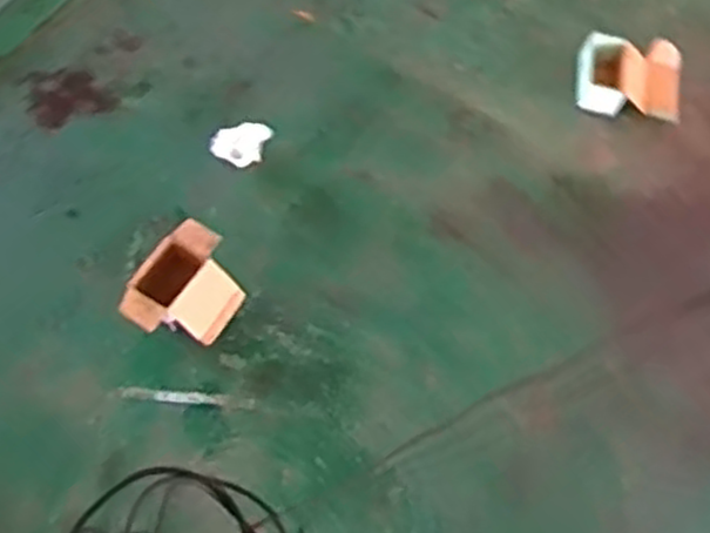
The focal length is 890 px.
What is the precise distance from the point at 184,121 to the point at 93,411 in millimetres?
629

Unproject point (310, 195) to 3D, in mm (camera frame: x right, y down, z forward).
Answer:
(-91, -144, 1793)

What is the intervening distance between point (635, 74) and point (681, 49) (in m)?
0.17

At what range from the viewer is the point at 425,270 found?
1.78m

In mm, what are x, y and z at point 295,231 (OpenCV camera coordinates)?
(-119, -69, 1757)

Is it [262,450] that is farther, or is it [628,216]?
[628,216]

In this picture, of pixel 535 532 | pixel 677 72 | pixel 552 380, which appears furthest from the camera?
pixel 677 72

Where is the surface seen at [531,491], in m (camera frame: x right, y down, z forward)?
(0.311, 0.397, 1.575)

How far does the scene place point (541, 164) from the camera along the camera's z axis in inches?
72.68

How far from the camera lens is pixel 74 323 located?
64.18 inches

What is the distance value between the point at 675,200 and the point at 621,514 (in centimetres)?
67.4

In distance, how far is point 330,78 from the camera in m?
1.90

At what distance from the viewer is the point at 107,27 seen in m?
1.93

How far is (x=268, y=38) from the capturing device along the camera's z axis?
75.84 inches

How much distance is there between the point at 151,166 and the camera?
70.20 inches

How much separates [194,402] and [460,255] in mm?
609

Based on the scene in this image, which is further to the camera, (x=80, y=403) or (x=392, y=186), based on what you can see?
(x=392, y=186)

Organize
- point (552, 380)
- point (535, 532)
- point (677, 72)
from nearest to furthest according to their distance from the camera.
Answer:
point (535, 532) < point (552, 380) < point (677, 72)

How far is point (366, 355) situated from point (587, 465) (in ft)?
1.46

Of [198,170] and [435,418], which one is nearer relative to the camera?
[435,418]

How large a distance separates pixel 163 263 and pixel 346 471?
491 mm

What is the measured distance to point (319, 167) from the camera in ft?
5.95

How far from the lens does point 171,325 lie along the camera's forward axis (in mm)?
1614
